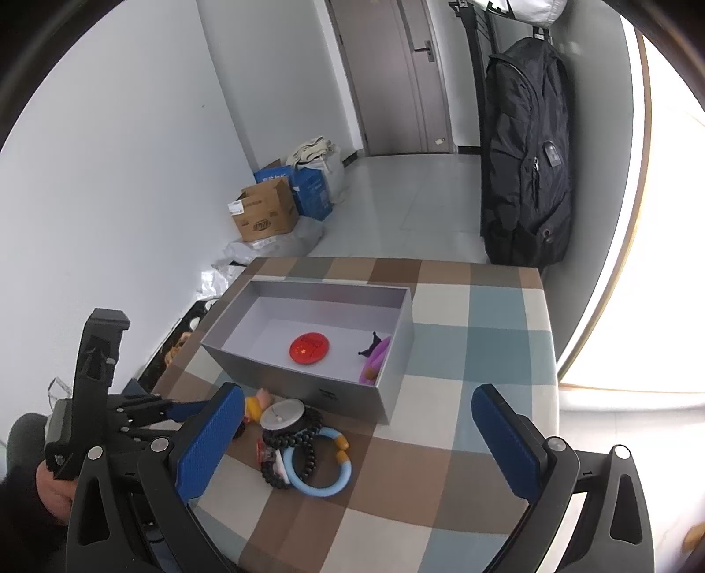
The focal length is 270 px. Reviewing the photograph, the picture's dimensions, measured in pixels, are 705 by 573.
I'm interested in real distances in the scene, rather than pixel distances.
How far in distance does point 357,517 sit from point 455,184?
1.773 metres

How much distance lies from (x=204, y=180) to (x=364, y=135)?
1775 mm

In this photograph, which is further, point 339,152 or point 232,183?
point 339,152

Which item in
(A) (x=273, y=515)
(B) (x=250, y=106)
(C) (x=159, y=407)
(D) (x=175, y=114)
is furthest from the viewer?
(B) (x=250, y=106)

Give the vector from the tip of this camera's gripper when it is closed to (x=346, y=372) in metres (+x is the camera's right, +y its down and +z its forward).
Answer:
(-0.013, 0.025, 0.120)

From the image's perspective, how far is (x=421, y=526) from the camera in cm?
13.9

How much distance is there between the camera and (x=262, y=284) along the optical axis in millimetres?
288

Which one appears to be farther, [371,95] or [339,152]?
[371,95]

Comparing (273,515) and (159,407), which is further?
(159,407)

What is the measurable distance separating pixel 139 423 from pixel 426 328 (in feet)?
0.954

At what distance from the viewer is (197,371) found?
28.6 centimetres

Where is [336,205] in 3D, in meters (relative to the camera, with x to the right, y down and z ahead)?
(-0.142, -0.625, 1.593)

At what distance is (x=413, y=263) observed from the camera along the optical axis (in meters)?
0.351

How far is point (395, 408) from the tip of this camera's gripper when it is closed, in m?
0.101

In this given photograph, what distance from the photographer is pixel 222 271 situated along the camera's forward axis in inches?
42.20

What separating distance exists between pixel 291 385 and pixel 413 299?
0.166 m

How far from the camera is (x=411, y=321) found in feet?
0.779

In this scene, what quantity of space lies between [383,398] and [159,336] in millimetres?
1111

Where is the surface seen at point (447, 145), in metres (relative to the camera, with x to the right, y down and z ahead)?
(0.775, -1.427, 2.017)

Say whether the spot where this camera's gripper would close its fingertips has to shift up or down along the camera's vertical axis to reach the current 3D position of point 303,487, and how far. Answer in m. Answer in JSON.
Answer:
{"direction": "down", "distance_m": 0.093}

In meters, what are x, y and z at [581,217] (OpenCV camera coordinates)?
(0.353, -0.143, 0.308)

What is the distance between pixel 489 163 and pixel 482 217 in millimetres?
154

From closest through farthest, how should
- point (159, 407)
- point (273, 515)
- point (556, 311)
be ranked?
point (273, 515) → point (159, 407) → point (556, 311)

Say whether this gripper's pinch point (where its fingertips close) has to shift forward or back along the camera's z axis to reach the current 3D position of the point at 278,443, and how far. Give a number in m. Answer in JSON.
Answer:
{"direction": "forward", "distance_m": 0.052}

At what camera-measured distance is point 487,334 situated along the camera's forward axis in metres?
0.244

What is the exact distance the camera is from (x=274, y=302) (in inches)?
11.93

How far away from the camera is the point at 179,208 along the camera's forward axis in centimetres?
90.3
